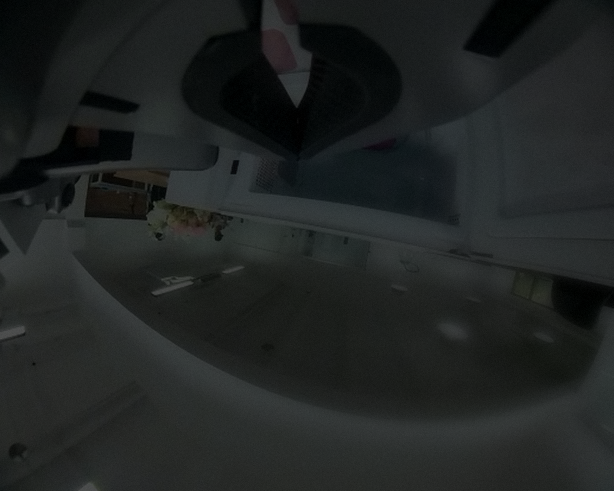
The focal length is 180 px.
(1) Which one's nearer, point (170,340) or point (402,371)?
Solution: Point (170,340).
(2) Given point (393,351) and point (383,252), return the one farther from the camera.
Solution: Point (383,252).
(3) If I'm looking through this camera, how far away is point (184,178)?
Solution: About 0.23 meters.
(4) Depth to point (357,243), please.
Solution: About 5.06 meters.
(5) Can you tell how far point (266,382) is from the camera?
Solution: About 1.10 meters.
